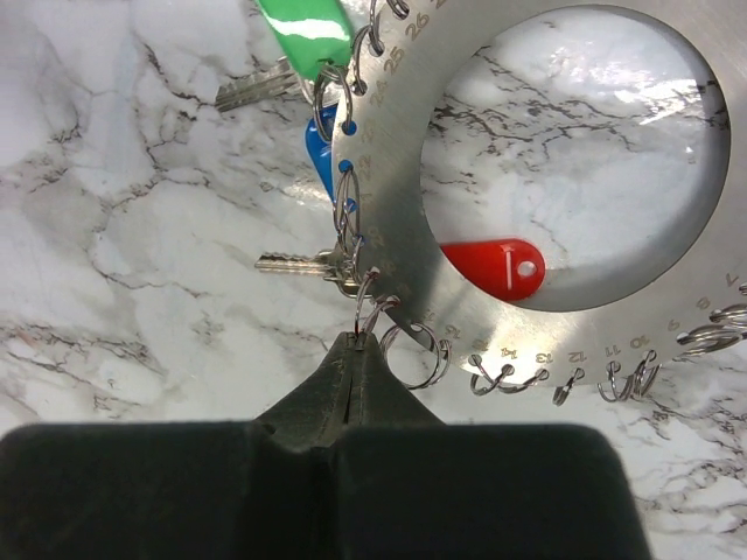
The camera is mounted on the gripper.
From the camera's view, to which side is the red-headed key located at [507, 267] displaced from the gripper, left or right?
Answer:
right
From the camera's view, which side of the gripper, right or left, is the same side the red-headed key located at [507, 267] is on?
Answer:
right
